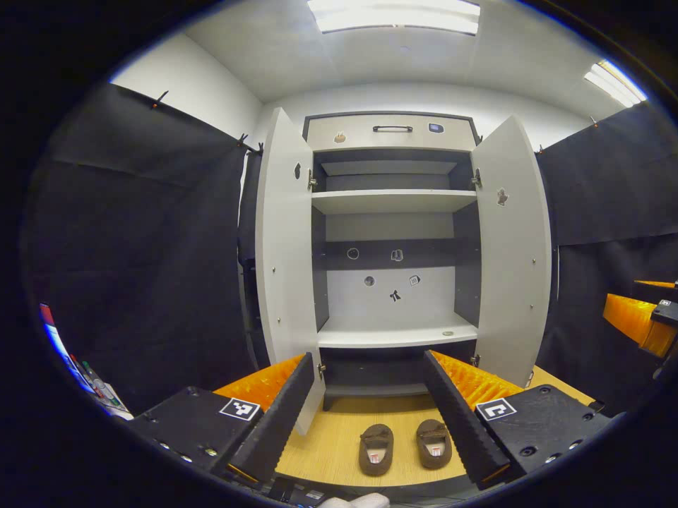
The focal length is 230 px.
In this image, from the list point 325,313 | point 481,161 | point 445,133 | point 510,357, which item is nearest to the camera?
point 510,357

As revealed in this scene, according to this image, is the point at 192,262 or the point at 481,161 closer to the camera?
the point at 481,161

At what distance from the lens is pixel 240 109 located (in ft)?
4.891

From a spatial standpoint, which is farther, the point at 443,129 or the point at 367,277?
the point at 367,277

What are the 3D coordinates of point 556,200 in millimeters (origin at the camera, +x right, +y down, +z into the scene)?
(1216, -368, 806)

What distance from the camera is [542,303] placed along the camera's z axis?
9.85 inches

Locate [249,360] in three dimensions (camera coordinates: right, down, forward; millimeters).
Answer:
(-580, 730, 1175)

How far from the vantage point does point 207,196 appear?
3.178 feet

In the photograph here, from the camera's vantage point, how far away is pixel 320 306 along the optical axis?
2.528ft

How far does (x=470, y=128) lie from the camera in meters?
0.527

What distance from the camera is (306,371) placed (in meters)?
0.134

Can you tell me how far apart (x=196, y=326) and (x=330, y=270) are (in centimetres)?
72.9

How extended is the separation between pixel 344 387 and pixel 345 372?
0.095m

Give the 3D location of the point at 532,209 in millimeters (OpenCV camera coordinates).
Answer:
(321, -90, 270)

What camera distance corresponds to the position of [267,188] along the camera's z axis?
360 millimetres

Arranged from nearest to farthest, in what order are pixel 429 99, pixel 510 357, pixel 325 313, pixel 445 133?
pixel 510 357, pixel 445 133, pixel 325 313, pixel 429 99

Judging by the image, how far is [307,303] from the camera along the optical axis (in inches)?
22.04

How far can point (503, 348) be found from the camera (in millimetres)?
365

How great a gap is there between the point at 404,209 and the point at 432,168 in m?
0.214

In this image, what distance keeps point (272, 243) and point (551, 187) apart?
147.3 centimetres

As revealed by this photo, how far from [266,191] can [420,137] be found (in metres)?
0.495

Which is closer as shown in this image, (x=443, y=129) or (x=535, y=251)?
(x=535, y=251)

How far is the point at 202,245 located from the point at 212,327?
1.515 ft
